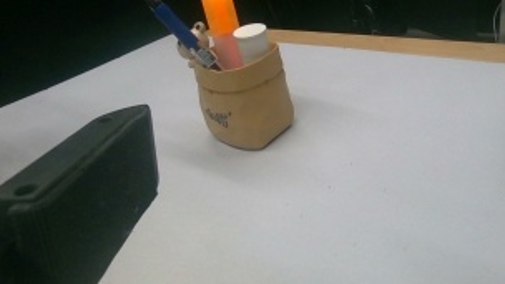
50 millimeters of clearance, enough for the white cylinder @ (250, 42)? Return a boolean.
true
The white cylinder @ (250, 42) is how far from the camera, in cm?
28.0 centimeters
